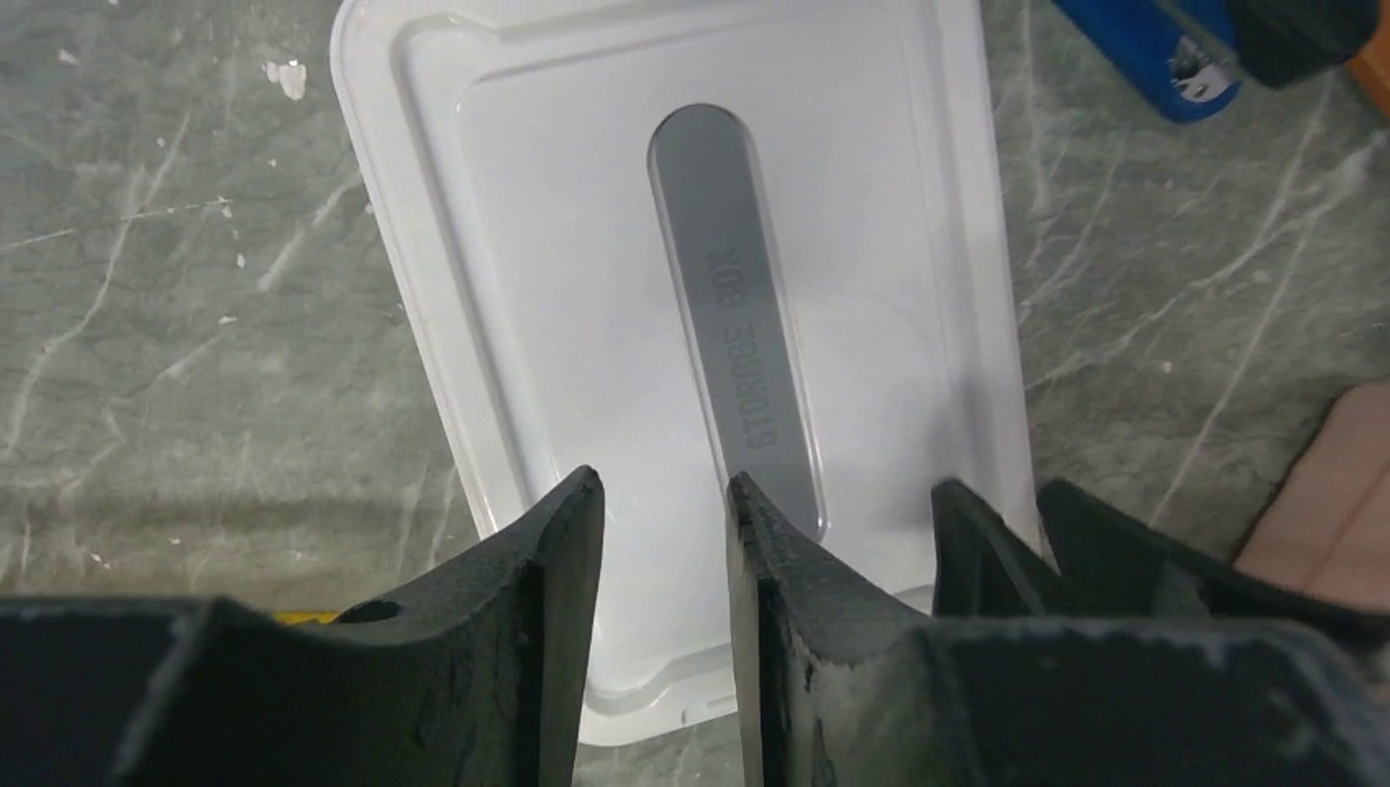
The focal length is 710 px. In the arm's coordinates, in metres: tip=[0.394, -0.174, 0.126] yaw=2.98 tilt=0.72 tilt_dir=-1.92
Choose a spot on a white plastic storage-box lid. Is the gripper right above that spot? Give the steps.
White plastic storage-box lid: pixel (682, 181)
Where the gripper would land: (625, 388)
Gap right in the image ≈ 0.020 m
Gap up in the image ≈ 0.075 m
Image right, in the arm's axes = (cos(yaw), sin(yaw)) = (cos(2.98), sin(2.98)) = (-0.987, 0.161)
Image up, in the arm's axes = (-sin(yaw), cos(yaw)) = (-0.161, -0.987)
Move = gap right × image right + gap up × image up = 0.020 × (-0.987, 0.161) + 0.075 × (-0.161, -0.987) = (-0.032, -0.071) m
Goal = tip + move = (0.394, -0.174) + (-0.032, -0.071) = (0.362, -0.245) m
Length of the move = √((-0.032)² + (-0.071)²) = 0.078 m
Lined up (within 0.02 m)? 0.078 ≥ 0.02, so no
